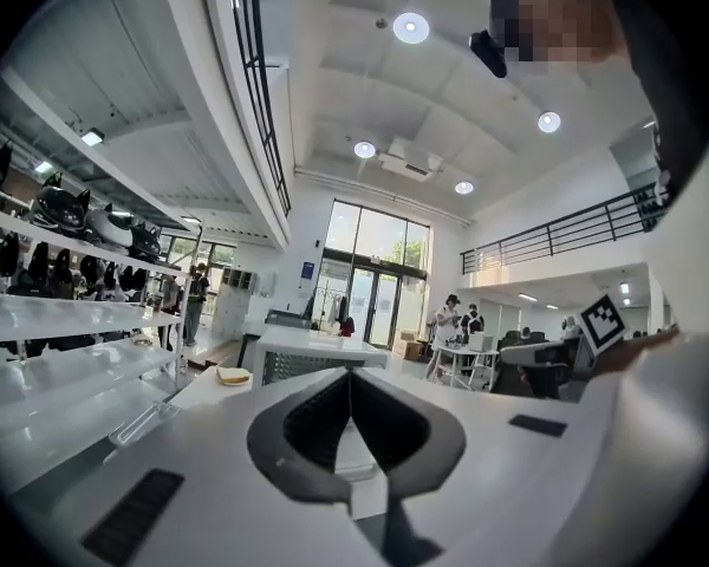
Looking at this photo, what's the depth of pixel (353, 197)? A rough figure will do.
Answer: 5.5 metres
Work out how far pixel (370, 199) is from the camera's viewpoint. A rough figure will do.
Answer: 5.5 metres
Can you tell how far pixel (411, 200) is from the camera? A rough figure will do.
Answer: 5.3 metres
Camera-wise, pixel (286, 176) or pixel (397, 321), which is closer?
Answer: Pixel (286, 176)
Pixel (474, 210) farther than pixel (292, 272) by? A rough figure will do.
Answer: 0.8 metres
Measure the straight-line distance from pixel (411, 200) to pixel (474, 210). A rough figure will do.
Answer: 2.5 metres
